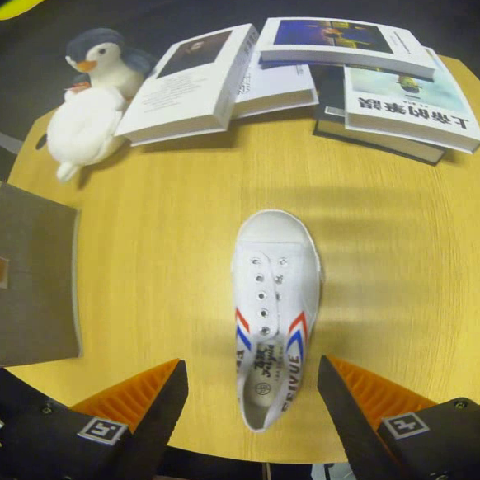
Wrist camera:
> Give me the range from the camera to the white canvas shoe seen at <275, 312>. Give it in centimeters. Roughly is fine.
About 23 centimeters.
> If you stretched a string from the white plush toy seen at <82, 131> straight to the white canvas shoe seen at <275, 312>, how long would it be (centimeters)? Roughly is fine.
About 38 centimeters.
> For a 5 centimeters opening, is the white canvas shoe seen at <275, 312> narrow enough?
Nope.
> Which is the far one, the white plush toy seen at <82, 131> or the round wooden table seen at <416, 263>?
The white plush toy.
